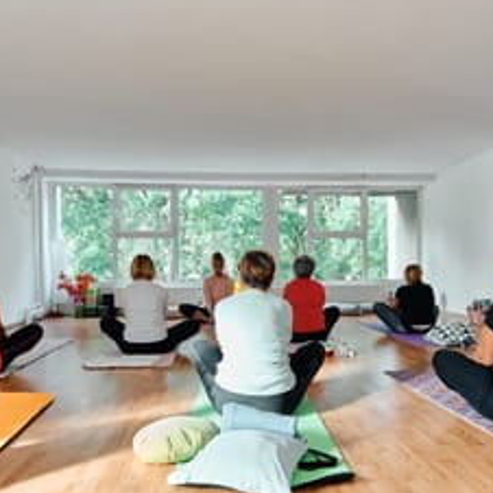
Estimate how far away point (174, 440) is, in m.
2.281
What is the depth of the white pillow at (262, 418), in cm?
243.6
